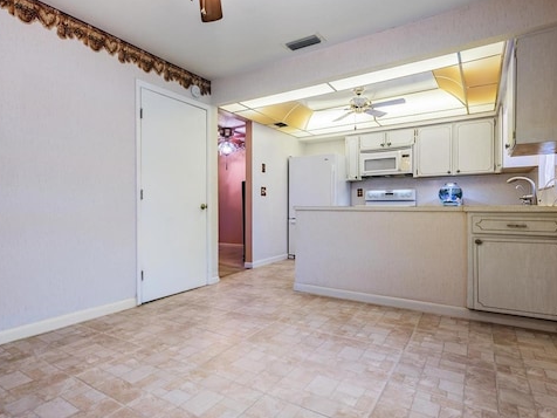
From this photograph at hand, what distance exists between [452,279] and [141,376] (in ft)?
8.26

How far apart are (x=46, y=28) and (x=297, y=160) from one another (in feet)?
13.4

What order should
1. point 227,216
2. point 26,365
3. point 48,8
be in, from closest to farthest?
point 26,365 < point 48,8 < point 227,216

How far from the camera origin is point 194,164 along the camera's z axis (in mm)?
3708

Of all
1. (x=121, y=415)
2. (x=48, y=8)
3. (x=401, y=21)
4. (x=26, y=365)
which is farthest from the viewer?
(x=401, y=21)

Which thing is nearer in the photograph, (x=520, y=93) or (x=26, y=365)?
(x=26, y=365)

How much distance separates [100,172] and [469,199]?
16.5 feet

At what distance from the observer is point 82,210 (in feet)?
8.37

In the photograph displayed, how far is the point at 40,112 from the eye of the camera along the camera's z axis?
227cm

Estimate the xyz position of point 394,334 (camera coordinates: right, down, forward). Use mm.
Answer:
(821, 901, 2472)

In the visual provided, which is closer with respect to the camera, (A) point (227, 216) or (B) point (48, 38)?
(B) point (48, 38)

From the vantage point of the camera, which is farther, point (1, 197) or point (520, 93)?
point (520, 93)

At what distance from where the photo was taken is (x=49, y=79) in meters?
2.34

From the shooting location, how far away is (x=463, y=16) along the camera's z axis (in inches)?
106

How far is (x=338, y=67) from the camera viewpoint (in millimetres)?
3189

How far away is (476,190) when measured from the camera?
17.0ft

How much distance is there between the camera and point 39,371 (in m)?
1.71

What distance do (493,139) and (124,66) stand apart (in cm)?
477

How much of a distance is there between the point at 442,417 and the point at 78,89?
10.4ft

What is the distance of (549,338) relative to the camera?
249 centimetres

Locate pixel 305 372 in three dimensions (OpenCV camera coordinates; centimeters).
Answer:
(14, 90, 184)

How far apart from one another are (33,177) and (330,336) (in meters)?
2.44

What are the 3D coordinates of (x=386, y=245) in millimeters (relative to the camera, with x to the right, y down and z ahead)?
(988, 339, 3196)
